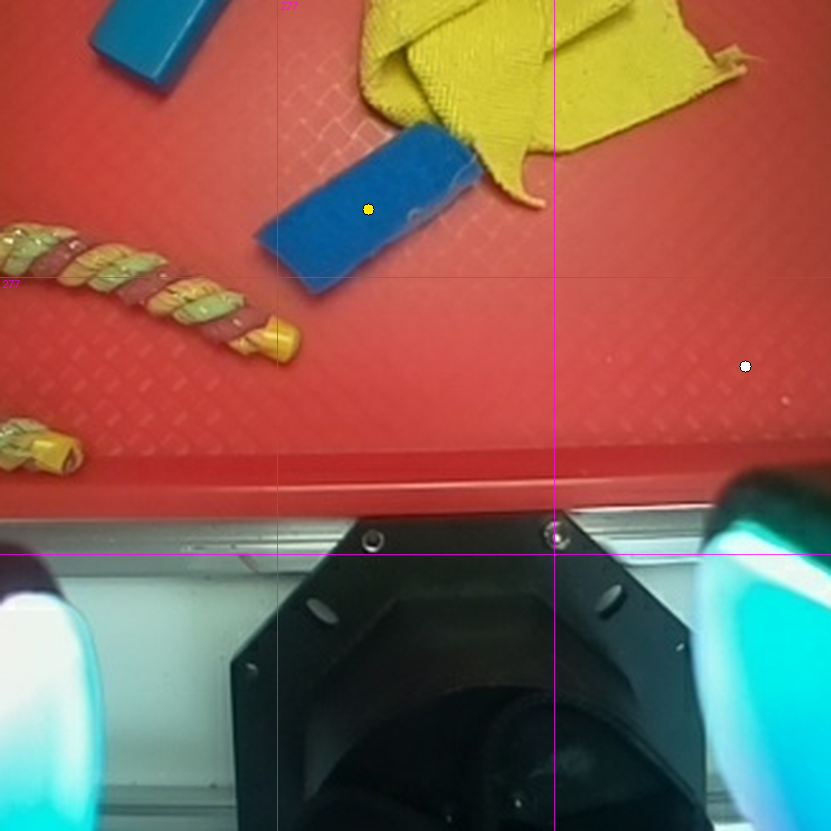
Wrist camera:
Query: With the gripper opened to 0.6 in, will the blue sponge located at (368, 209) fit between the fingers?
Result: nope
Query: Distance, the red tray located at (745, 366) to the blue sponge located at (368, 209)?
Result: approx. 6 in
